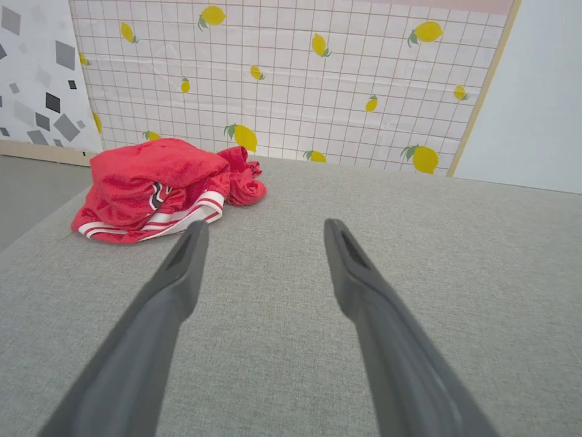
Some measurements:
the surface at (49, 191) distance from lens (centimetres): 94.7
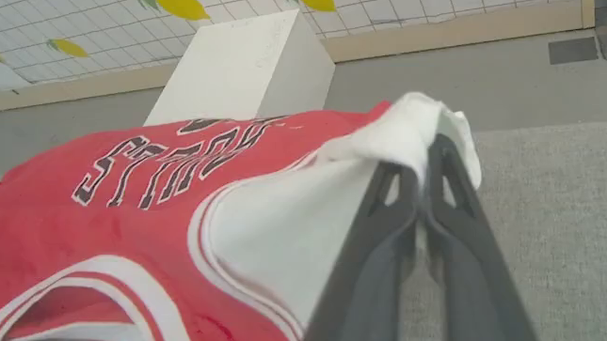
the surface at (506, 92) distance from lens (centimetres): 65.6
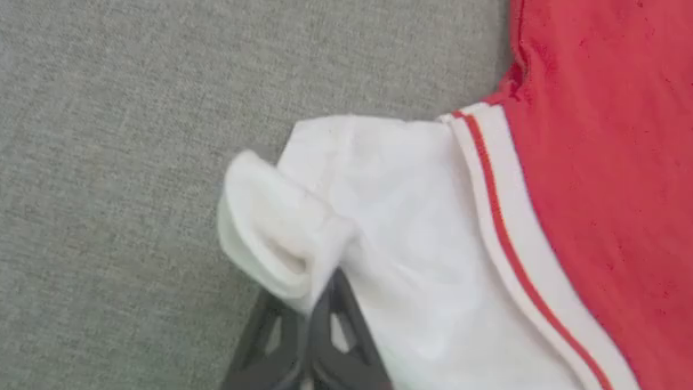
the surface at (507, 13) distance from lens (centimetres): 21.3
